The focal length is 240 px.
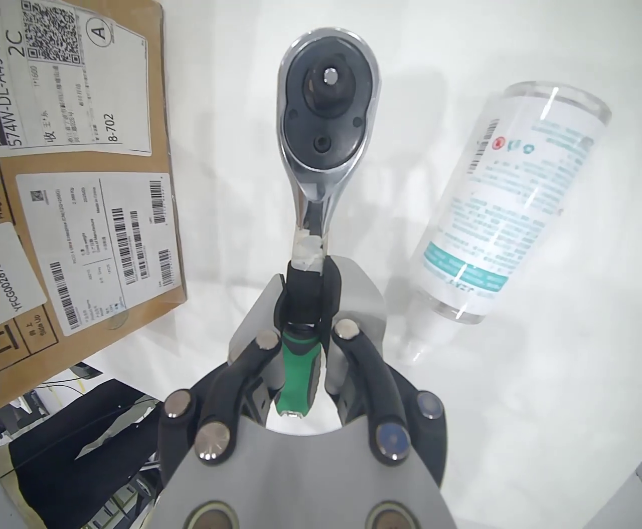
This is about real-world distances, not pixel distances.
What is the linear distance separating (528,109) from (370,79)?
58mm

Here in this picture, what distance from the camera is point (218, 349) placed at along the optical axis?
261 mm

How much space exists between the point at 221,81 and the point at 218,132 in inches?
1.29

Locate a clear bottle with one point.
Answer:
(507, 216)

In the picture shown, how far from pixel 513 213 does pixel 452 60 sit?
0.281 ft

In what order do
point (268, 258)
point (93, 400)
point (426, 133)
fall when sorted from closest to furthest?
point (426, 133) → point (268, 258) → point (93, 400)

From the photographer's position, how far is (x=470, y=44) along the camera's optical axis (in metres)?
0.105

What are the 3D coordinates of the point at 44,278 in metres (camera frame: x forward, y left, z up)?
(0.138, 0.162, -0.007)

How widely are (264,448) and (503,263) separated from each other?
0.106m

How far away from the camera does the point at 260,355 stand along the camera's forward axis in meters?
0.080

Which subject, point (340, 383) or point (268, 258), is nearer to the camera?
point (340, 383)

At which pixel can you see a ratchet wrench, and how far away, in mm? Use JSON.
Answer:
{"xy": [327, 100], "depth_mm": 78}

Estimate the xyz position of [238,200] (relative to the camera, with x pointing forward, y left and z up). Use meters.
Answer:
(0.185, 0.057, 0.049)

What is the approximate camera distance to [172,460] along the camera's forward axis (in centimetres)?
6.1

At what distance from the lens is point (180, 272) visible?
0.240 meters

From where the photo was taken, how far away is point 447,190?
127mm

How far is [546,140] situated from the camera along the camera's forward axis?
76 mm

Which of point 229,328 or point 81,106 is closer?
point 81,106

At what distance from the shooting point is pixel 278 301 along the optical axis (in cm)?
10.7
